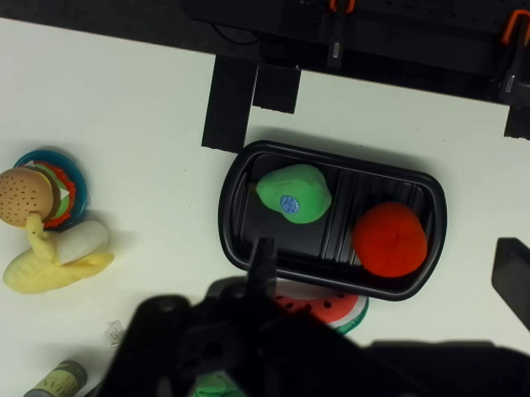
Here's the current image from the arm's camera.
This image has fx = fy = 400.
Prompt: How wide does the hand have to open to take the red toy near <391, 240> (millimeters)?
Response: ~76 millimeters.

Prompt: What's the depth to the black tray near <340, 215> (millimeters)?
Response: ~482 millimeters.

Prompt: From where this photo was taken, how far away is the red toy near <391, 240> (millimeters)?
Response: ~415 millimeters.

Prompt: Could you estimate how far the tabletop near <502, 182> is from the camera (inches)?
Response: ~18.6 inches.

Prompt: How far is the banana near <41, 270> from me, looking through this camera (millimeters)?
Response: ~456 millimeters.

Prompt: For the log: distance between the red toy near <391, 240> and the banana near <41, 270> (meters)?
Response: ~0.389 meters.

